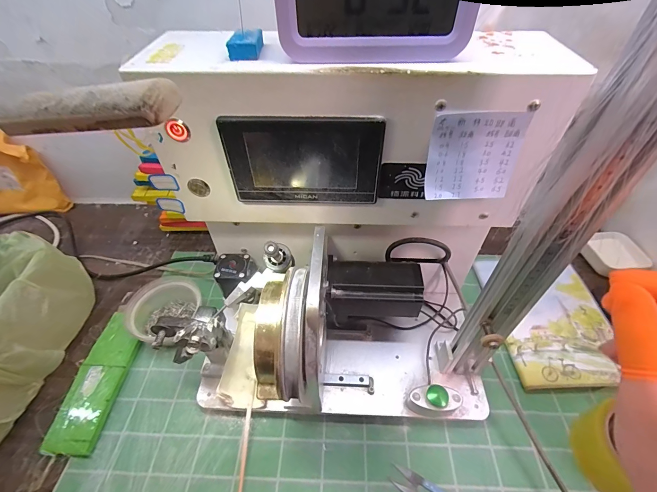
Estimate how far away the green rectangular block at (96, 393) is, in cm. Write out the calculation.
Endpoints: (120, 312), (48, 454)
Real size ≈ 21.3 cm
Apparent size = sqrt((120 - 48)^2 + (454 - 312)^2) = 159 px
Focal length ≈ 320 px
Depth = focal length * real size / apparent size = 320 * 21.3 / 159 = 42.9 cm
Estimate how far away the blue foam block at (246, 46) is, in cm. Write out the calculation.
Endpoints: (225, 45), (263, 45)
Real size ≈ 3.0 cm
Apparent size = 263 - 225 = 38 px
Depth = focal length * real size / apparent size = 320 * 3.0 / 38 = 25.3 cm
